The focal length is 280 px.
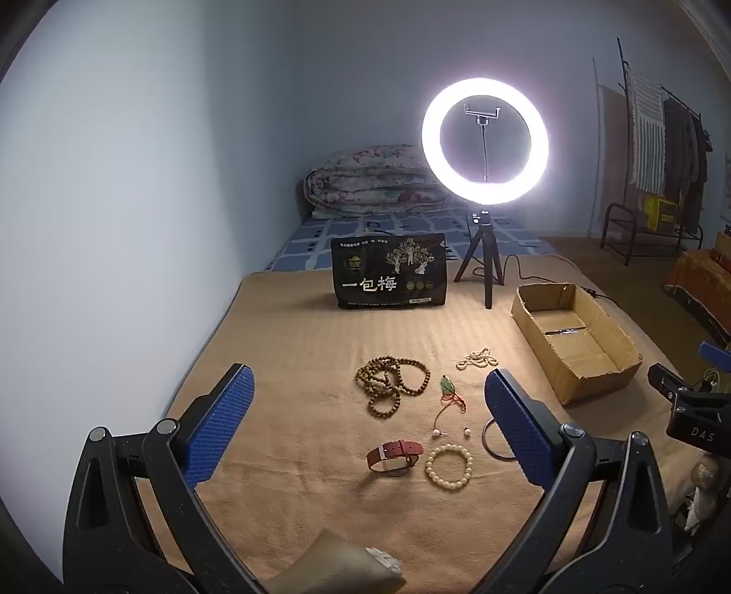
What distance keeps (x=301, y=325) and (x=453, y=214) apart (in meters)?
0.992

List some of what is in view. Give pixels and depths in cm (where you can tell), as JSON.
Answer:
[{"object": "cream bead bracelet", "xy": [449, 467]}, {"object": "red-strapped watch", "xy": [394, 455], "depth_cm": 26.1}, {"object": "brown wooden bead necklace", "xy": [392, 380]}, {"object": "red cord", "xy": [448, 387]}, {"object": "tan blanket", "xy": [283, 347], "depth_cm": 50.3}, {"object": "small pale bead strand", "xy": [478, 359]}]

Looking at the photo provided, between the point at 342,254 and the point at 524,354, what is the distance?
404 mm

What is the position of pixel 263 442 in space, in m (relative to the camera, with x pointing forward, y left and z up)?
(0.328, 0.141, -0.212)

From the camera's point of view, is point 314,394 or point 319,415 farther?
point 314,394

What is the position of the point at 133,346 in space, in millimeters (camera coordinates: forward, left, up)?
(321, 363, -91)

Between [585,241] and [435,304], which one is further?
[585,241]

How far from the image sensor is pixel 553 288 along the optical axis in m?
0.504

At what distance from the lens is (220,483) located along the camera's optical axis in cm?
26.3

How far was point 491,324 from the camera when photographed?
20.45 inches

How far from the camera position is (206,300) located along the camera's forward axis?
1.814ft

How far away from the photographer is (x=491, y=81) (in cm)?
38.4

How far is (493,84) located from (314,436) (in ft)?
2.173

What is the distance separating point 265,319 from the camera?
0.588m

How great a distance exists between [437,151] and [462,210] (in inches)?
36.70

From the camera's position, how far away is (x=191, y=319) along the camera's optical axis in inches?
19.30

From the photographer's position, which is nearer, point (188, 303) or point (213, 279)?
point (188, 303)

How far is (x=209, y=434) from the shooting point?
0.239 feet
